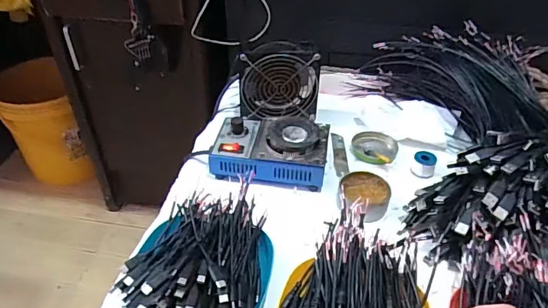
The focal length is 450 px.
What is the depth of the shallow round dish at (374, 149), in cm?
64.6
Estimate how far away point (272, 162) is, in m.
0.57
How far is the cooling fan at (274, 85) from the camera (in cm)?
67.8
